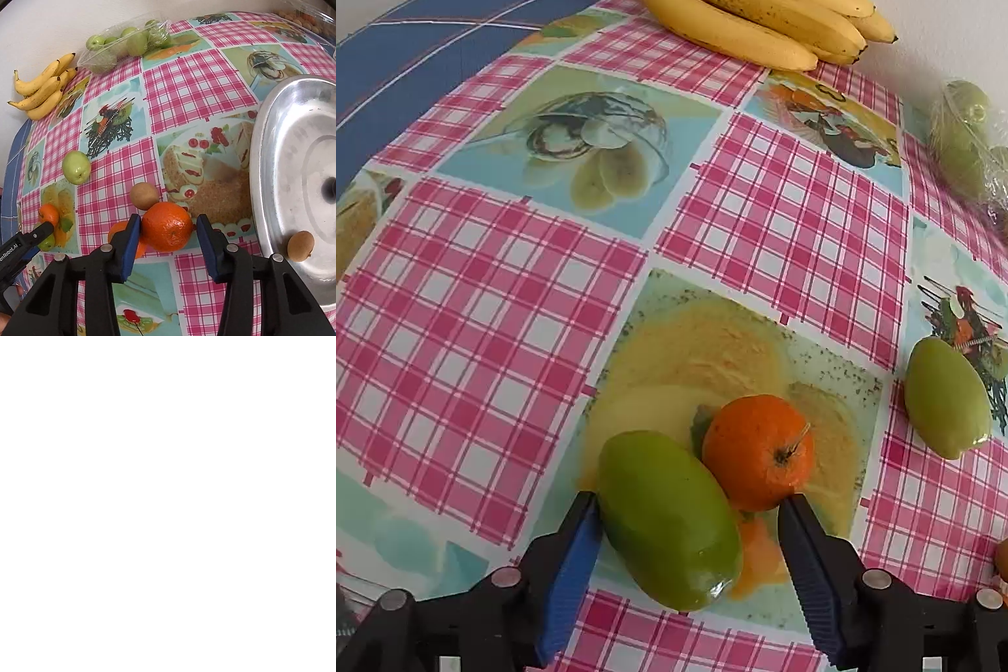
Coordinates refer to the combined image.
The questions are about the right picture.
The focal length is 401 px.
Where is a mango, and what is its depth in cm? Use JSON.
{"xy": [667, 517], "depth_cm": 10.0}
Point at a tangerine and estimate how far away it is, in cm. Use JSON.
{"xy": [758, 451], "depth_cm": 11.6}
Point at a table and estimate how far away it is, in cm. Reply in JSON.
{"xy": [523, 300], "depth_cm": 14.0}
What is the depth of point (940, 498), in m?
0.16
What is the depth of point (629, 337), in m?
0.15
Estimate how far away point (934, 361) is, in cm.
14.5
